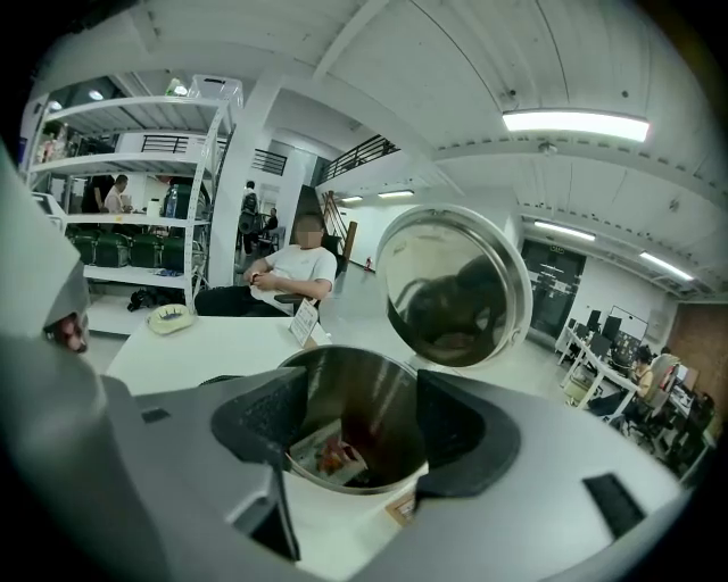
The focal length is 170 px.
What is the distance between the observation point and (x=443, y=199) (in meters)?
3.40

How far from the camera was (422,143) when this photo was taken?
6.631 ft

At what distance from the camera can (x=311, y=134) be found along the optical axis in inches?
194.60

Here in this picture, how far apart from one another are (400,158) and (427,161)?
861 mm

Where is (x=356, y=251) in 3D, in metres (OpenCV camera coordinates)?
(-0.209, -1.214, 5.934)

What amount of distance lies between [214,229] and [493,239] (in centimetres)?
183.2

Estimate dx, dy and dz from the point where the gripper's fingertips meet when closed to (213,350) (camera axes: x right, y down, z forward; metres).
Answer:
(-0.369, 0.110, 0.231)

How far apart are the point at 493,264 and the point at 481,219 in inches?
0.97

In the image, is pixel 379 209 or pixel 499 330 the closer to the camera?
pixel 499 330

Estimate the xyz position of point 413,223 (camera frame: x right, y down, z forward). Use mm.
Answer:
(34, -42, 108)

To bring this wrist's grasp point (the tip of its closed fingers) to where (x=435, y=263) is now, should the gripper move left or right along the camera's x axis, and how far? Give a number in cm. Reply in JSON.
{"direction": "right", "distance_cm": 5.5}

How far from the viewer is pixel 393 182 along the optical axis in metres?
3.90

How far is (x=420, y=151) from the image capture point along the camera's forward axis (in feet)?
6.79

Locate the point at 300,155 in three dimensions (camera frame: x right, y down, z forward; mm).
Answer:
(-2589, -5521, 5954)

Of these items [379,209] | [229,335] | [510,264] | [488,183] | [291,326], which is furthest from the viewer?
[379,209]

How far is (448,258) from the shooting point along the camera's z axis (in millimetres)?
100

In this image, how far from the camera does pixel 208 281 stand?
4.196 ft

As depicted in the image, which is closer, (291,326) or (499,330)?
(499,330)

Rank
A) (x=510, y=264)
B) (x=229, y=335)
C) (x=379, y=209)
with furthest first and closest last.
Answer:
(x=379, y=209) > (x=229, y=335) > (x=510, y=264)

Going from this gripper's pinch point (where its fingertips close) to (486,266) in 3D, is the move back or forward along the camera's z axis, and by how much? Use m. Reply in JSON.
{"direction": "back", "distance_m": 0.025}

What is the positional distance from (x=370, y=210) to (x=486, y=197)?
352.3 cm

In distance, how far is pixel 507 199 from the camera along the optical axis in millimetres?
2331

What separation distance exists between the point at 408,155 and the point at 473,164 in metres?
1.08

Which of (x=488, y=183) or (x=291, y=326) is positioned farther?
(x=488, y=183)

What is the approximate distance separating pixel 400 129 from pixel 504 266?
276.5cm

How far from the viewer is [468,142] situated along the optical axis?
5.585 ft

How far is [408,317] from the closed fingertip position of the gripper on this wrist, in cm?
6.4
